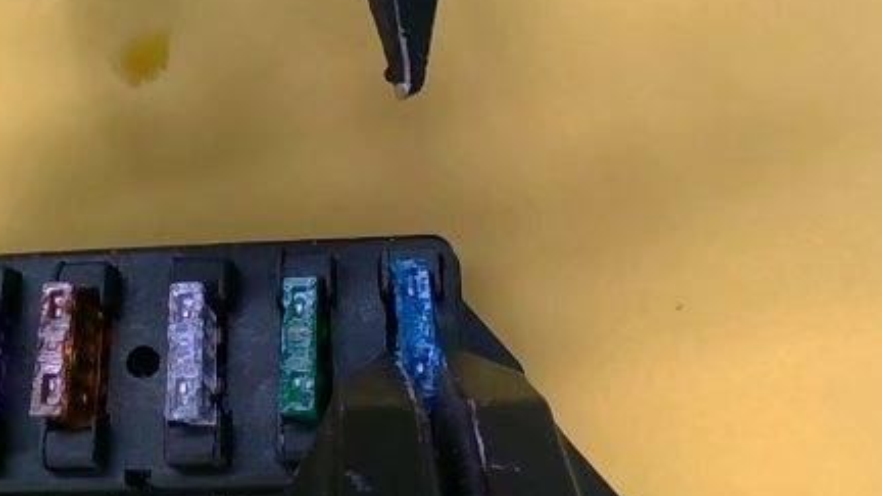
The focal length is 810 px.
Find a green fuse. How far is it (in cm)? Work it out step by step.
Location: (301, 292)
Edge pixels: (300, 421), (304, 278)
Apparent span = sqrt((304 - 300)^2 + (421 - 278)^2) = 143 px
Actual span: about 2.0 cm
Depth = focal length * actual span / apparent span = 810 * 2.0 / 143 = 11.3 cm
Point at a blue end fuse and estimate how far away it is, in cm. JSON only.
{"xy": [419, 354], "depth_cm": 10.1}
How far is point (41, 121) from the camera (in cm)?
15.5
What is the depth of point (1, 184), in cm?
15.1
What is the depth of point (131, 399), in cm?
11.1
